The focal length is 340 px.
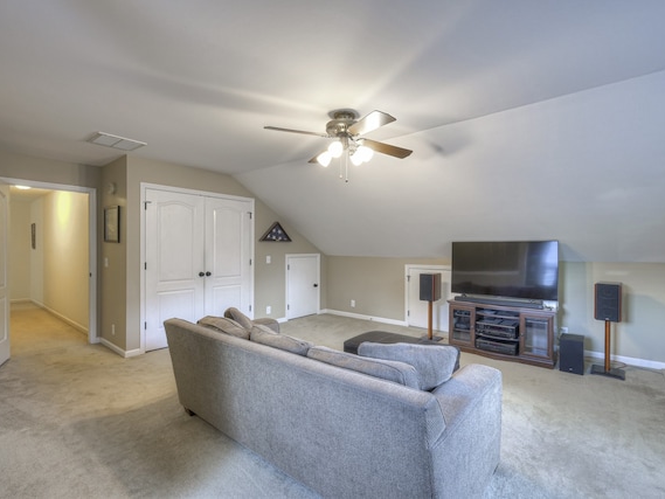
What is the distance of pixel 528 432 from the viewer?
243 cm

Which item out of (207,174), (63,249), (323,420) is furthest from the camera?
(63,249)

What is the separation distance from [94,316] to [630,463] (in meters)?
5.82

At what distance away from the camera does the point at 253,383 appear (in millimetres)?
2006

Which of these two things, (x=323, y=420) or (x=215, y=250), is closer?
(x=323, y=420)

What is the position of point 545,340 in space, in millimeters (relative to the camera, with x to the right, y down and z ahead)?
(2539, 1086, 3931)

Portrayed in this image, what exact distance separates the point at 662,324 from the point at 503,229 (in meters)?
1.94

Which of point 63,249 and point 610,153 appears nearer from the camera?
point 610,153

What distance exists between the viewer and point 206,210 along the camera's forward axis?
483 cm

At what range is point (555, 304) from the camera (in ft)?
13.1

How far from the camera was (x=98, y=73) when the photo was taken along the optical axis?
223cm

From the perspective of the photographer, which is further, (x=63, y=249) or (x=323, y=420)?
(x=63, y=249)

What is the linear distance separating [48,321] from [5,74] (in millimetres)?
5293

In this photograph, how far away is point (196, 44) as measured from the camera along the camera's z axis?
6.22 ft

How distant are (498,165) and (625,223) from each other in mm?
1488

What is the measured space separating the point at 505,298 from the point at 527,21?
3470 mm

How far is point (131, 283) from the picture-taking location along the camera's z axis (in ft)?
13.7

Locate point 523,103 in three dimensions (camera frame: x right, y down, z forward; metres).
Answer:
(1.46, -1.12, 2.54)

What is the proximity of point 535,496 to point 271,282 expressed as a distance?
4559 mm

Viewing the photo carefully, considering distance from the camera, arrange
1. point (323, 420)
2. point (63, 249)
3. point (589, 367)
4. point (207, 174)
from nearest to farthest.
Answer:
point (323, 420) → point (589, 367) → point (207, 174) → point (63, 249)

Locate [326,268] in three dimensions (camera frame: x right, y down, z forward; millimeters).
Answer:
(-107, 370, 6691)

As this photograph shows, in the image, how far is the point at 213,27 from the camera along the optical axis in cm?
174

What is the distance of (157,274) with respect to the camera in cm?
438
